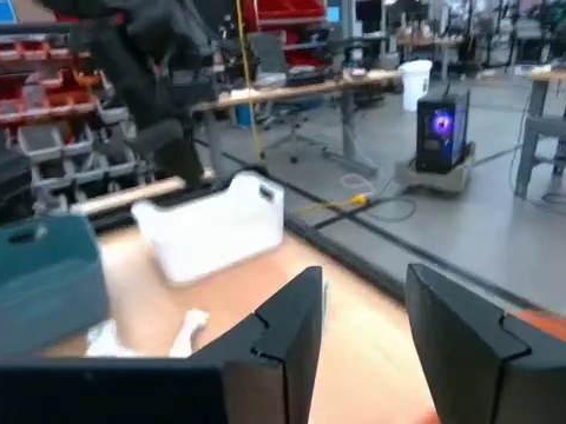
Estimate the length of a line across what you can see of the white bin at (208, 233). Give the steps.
Physical size ≈ 19.9 cm
Opposite edges: (152, 248), (283, 192)
Size in the image = √((283 − 152)² + (248 − 192)²) = 142 px
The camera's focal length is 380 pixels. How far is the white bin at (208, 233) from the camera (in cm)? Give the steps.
Distance from the camera = focal length × physical size ÷ size in the image = 380 × 19.9 ÷ 142 = 53.3 cm
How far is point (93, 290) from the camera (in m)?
0.435
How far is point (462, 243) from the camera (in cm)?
234.0
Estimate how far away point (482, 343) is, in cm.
6.3
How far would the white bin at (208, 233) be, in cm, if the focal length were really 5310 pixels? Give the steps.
Distance from the camera = focal length × physical size ÷ size in the image = 5310 × 19.9 ÷ 142 = 744.1 cm
